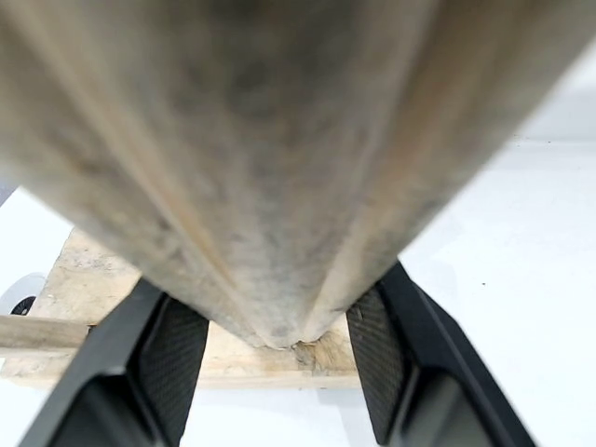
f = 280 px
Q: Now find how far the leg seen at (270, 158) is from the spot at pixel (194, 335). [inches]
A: 2.2 inches
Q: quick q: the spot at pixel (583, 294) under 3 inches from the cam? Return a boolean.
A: False
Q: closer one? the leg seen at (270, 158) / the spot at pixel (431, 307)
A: The leg seen at (270, 158)
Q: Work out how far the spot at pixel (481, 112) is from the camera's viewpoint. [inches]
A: 1.4 inches
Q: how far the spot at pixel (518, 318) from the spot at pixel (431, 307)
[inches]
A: 4.9 inches
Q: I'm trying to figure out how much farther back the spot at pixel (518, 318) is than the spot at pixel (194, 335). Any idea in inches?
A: 2.9 inches
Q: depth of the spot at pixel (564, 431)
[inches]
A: 4.7 inches
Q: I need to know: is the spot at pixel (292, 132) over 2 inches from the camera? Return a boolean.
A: False
